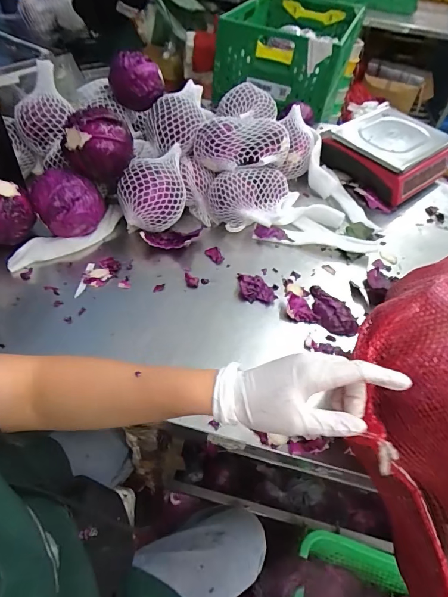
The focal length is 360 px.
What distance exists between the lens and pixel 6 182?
26.25 inches

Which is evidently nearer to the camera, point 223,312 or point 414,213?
point 223,312

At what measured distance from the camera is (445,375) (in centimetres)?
30.9

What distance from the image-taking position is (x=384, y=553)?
91.3 cm

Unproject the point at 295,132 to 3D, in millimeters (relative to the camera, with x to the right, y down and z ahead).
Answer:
(199, -460, 1001)

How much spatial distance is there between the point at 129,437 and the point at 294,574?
54.8 cm

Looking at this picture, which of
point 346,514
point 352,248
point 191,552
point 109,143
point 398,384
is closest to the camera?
point 398,384

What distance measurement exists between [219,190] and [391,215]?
47.1cm

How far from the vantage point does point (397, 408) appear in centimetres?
33.4

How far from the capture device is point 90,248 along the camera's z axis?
75.3cm

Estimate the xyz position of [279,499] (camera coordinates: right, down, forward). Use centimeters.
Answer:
(15.8, 57.1, 102.4)

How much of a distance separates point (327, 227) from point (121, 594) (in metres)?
0.782

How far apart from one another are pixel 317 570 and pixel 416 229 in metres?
0.860

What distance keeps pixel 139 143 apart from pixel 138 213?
23.3cm

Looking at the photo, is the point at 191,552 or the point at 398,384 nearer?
the point at 398,384

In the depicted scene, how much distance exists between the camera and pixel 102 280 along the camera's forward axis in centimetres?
68.5

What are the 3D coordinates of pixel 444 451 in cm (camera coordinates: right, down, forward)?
(20.6, 14.3, 33.7)

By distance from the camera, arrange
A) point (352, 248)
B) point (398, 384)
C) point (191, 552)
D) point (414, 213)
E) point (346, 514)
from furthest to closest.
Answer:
point (346, 514) → point (414, 213) → point (352, 248) → point (191, 552) → point (398, 384)

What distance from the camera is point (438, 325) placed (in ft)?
1.064

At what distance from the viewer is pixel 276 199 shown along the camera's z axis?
0.838m

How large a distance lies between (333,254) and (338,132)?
441 mm

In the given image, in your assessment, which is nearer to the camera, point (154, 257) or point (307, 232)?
point (154, 257)

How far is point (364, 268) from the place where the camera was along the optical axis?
776mm
